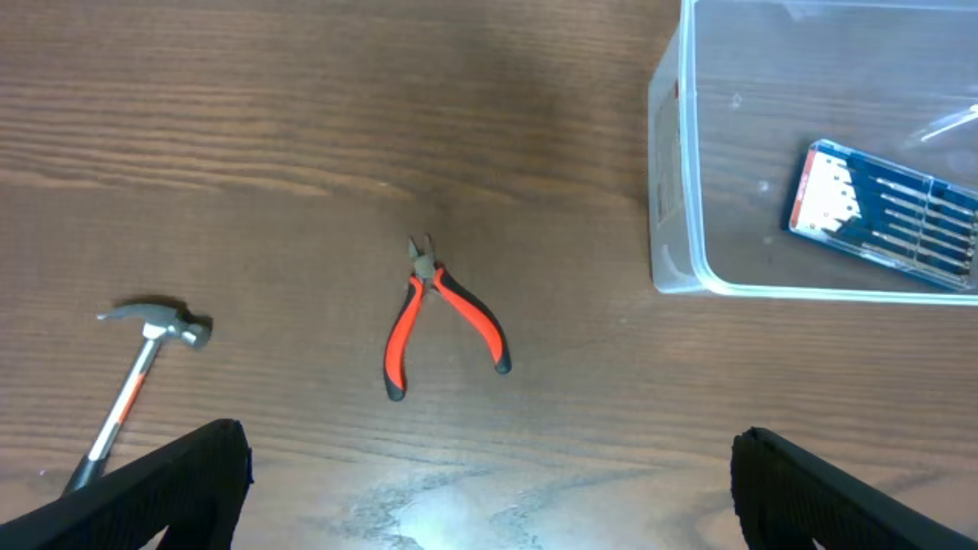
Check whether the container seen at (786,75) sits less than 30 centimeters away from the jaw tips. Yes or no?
No

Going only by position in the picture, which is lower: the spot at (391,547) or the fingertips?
The spot at (391,547)

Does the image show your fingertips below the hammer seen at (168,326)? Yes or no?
Yes

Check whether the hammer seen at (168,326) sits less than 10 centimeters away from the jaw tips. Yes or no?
No

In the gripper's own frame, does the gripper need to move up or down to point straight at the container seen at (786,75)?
Up

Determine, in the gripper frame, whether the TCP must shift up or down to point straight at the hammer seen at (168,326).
Down

